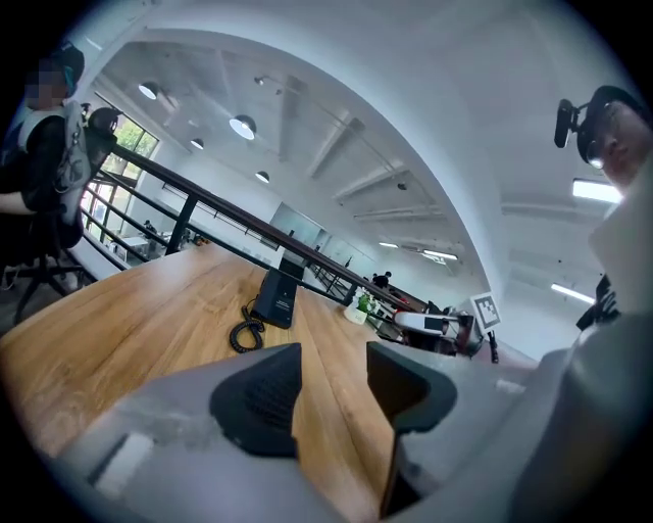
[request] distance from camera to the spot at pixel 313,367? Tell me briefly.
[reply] Looks like 0.33 metres.
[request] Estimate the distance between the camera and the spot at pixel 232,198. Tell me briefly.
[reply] Approximately 4.72 metres.
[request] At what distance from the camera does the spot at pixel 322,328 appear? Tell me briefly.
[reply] Close to 0.56 metres.
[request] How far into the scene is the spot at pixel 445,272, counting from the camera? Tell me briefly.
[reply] About 4.33 metres from the camera.
